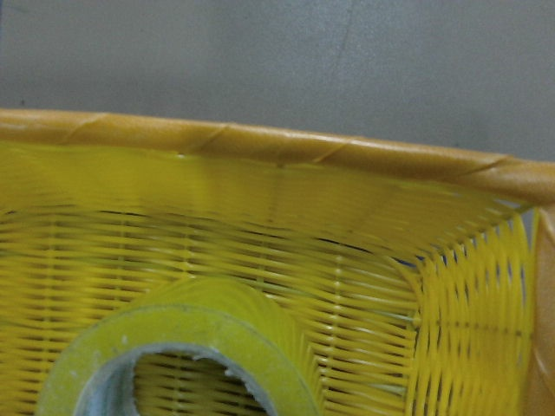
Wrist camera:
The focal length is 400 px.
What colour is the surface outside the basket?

The surface outside the basket is grey.

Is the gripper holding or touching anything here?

No gripper is visible

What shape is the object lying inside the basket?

It is a round ring with a hollow centre, like a roll of tape.

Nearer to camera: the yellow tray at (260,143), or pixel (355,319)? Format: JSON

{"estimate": "yellow tray at (260,143)"}

